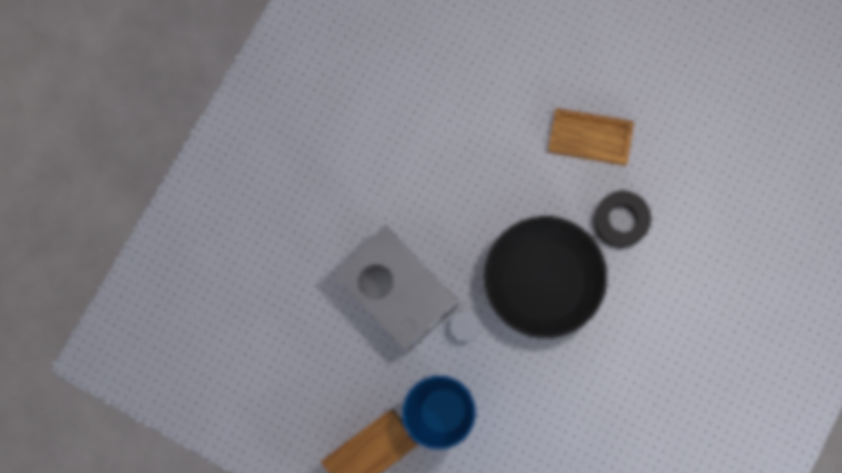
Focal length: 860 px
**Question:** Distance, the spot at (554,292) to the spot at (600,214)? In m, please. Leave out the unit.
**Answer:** 0.104

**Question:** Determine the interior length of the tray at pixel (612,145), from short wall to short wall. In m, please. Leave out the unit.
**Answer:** 0.080

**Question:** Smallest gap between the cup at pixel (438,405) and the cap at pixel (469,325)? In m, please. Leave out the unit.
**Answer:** 0.051

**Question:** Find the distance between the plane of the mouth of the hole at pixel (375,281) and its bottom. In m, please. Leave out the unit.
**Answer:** 0.043

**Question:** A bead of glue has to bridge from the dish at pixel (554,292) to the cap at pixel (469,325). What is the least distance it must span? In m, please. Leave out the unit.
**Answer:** 0.021

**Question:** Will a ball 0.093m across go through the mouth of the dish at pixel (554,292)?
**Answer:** Yes.

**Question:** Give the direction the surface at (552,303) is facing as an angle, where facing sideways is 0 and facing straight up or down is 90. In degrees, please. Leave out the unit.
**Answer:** 90

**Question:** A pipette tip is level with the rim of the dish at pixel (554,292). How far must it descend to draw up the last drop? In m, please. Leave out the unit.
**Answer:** 0.036

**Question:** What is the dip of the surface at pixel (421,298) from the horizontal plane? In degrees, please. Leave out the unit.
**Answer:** 0

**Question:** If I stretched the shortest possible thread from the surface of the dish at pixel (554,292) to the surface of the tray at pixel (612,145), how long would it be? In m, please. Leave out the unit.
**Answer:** 0.085

